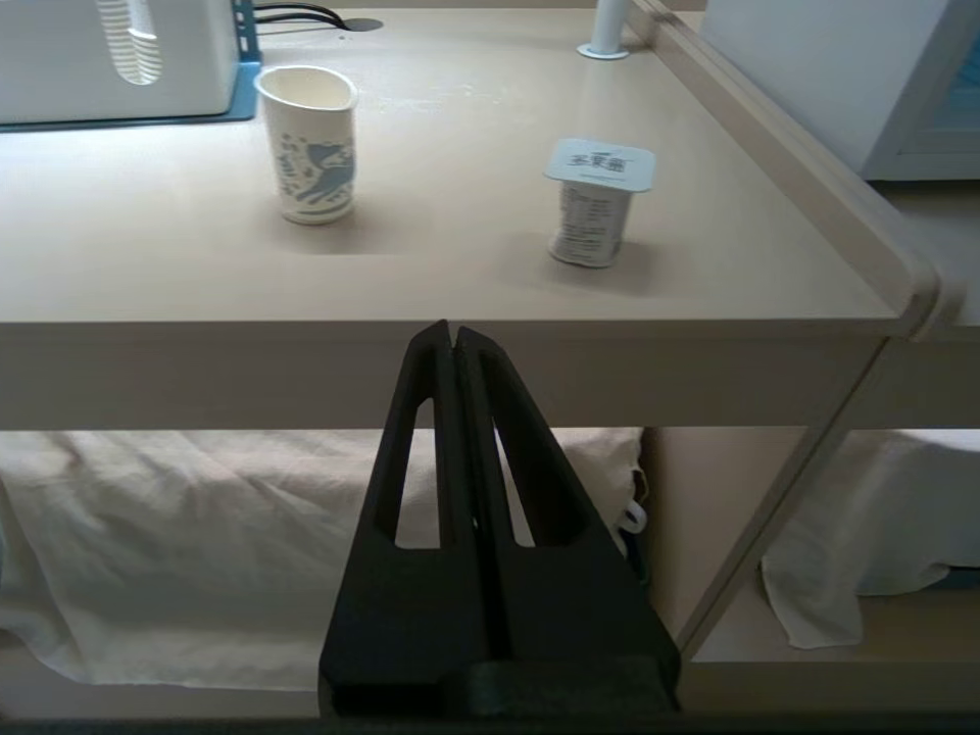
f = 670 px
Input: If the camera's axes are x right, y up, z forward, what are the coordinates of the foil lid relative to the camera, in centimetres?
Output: 12.6, 12.8, 40.3
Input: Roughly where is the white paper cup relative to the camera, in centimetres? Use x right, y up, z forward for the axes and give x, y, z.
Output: -5.1, 14.7, 42.2
